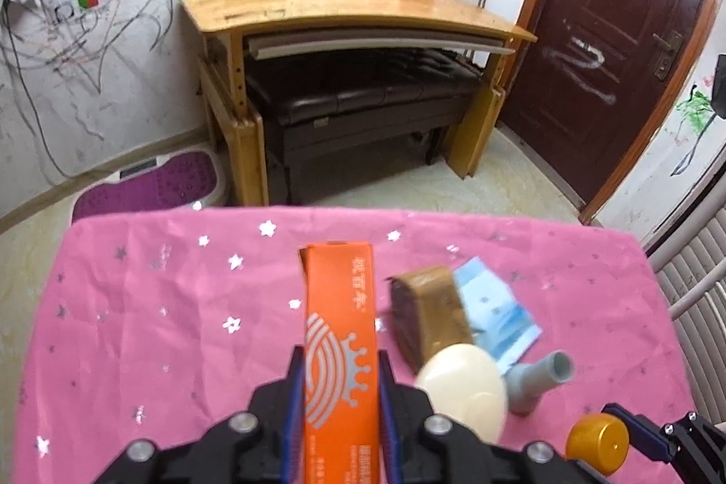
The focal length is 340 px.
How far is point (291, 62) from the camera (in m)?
0.942
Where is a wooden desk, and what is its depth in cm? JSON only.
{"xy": [356, 16], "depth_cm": 61.5}
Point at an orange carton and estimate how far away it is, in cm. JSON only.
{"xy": [340, 341], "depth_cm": 10.8}
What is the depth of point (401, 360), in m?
0.193
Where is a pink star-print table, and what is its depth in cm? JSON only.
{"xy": [141, 319], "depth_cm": 18.9}
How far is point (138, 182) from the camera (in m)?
1.098
